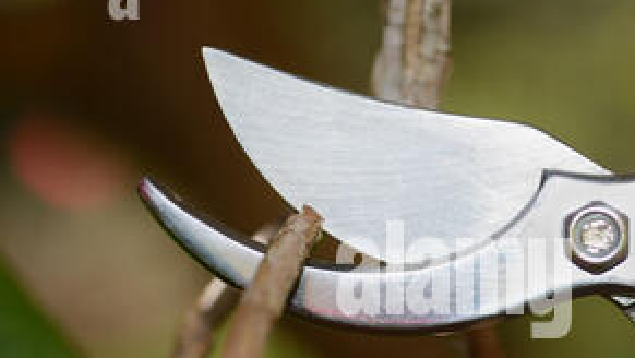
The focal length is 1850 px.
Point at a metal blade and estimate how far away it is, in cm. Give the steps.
Pixel: (387, 162)
Endpoints: (225, 114), (605, 175)
Size in the image = √((605 − 225)² + (175 − 114)²) = 385 px
Physical size ≈ 6.0 cm
Distance from the camera = focal length × physical size / size in the image = 1850 × 6.0 / 385 = 28.8 cm
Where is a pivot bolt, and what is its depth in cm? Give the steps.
Pixel: (596, 236)
Endpoints: (590, 204), (603, 269)
Size in the image = √((603 − 590)² + (269 − 204)²) = 66 px
Physical size ≈ 1.1 cm
Distance from the camera = focal length × physical size / size in the image = 1850 × 1.1 / 66 = 30.8 cm
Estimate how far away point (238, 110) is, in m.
0.289
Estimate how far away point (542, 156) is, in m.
0.293
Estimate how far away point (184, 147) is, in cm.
42.6
